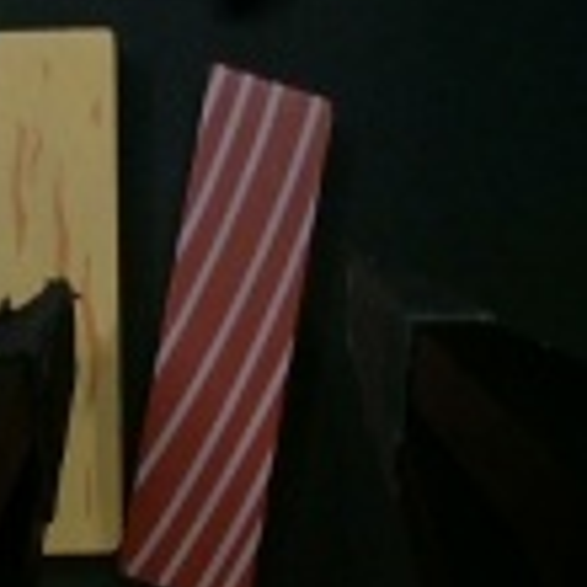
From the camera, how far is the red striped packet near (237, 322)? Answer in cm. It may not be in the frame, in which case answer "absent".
around 17.1 centimeters
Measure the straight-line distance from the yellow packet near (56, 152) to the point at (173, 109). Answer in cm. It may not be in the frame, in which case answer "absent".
around 2.9 centimeters
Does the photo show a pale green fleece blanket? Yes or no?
no
